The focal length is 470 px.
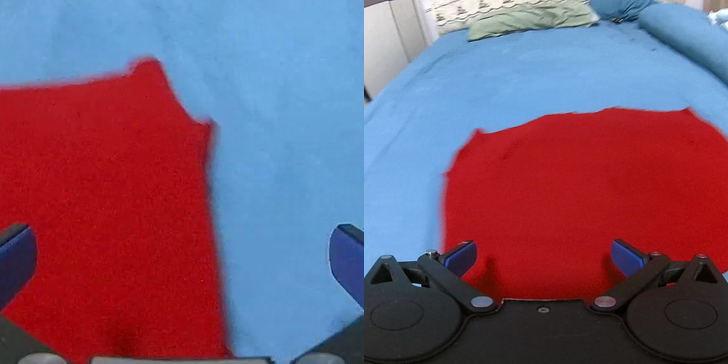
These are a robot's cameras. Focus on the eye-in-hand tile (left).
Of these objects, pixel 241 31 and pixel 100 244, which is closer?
pixel 100 244

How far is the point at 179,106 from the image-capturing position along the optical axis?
336 mm

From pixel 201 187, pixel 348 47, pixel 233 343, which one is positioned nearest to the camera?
pixel 233 343

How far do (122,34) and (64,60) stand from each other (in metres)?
0.064

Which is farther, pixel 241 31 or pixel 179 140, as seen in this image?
pixel 241 31

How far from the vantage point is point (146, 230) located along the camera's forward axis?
0.864 ft

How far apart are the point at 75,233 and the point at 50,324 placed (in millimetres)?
62

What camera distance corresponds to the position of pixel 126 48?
42.9 cm

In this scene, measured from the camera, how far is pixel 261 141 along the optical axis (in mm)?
308

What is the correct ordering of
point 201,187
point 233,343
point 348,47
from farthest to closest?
point 348,47 → point 201,187 → point 233,343

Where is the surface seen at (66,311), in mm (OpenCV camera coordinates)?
(-58, 67, 231)

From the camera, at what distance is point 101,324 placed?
0.222 meters

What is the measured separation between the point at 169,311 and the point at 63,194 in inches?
4.43

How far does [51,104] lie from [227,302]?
8.63 inches

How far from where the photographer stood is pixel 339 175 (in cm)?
27.3

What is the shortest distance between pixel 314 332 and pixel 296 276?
34mm

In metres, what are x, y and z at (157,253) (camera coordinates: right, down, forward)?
(-0.013, 0.038, 0.251)

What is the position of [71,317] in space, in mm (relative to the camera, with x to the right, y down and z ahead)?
(-56, 70, 228)

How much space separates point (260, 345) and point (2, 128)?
254 mm

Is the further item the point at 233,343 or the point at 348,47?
the point at 348,47

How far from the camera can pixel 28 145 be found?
33.0 centimetres

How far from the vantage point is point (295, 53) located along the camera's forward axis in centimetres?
37.3

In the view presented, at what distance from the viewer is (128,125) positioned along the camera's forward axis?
13.02 inches
